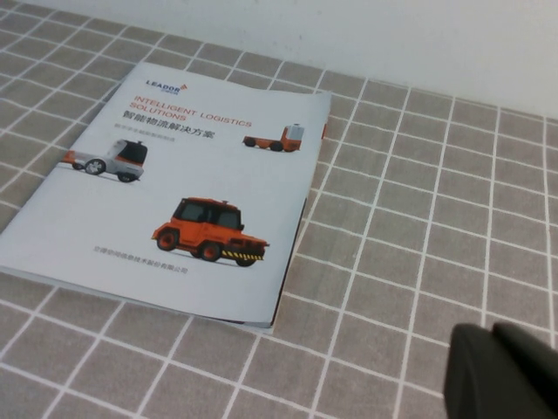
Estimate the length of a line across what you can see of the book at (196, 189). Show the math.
True size ≈ 22.0 cm
Opposite edges: (59, 161), (301, 212)
Size in the image = √((301 − 59)² + (212 − 161)²) = 247 px
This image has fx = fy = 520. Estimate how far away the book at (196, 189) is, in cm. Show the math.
Depth = focal length × true size / size in the image = 520 × 22.0 / 247 = 46.3 cm
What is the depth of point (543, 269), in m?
0.42
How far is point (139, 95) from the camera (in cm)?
54.5
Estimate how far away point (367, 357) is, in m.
0.35
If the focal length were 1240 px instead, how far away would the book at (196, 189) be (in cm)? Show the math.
Depth = focal length × true size / size in the image = 1240 × 22.0 / 247 = 110.4 cm
